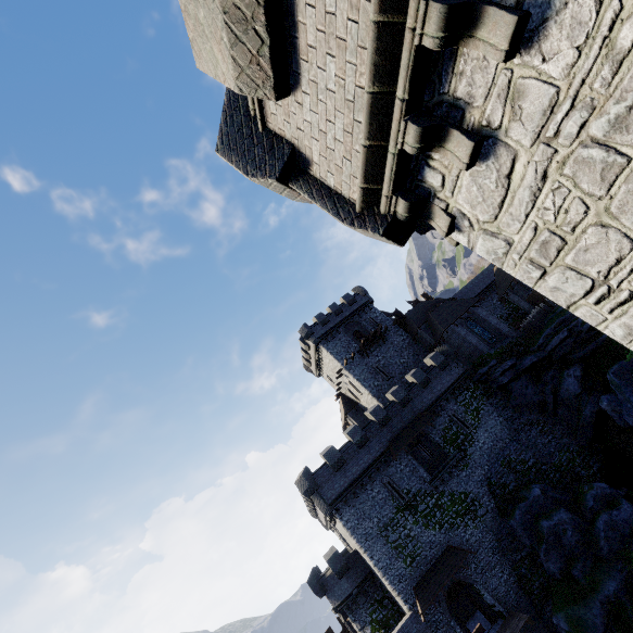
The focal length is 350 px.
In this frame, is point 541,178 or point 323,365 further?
point 323,365

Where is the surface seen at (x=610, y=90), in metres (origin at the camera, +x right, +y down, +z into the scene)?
(2.25, -1.72, 2.64)

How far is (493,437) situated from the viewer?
32.7m

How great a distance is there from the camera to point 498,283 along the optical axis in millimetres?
45671

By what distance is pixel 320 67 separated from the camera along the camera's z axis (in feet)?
14.0

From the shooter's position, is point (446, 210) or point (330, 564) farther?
point (330, 564)

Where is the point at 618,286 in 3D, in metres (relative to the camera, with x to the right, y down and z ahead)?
(2.95, -0.29, 3.35)

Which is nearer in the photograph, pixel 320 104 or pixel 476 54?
pixel 476 54

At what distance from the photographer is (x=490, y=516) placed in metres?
29.1

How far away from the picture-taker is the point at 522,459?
31023 mm

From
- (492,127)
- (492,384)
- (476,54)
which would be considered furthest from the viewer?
(492,384)

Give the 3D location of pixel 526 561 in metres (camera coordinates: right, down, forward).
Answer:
(16.30, 19.05, 26.56)

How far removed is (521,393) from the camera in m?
34.2

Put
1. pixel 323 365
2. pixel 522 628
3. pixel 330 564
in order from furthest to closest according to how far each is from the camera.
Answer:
pixel 323 365
pixel 330 564
pixel 522 628

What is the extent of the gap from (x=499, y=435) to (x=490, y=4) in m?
36.7

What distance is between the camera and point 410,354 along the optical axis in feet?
145

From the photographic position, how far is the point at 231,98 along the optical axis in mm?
6439

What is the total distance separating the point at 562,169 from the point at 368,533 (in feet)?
105

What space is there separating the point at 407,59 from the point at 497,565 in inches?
1385

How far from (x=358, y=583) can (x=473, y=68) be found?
123ft

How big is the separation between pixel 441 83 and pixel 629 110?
66.8 inches

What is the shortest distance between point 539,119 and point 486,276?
207 feet

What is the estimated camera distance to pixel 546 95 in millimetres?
2969
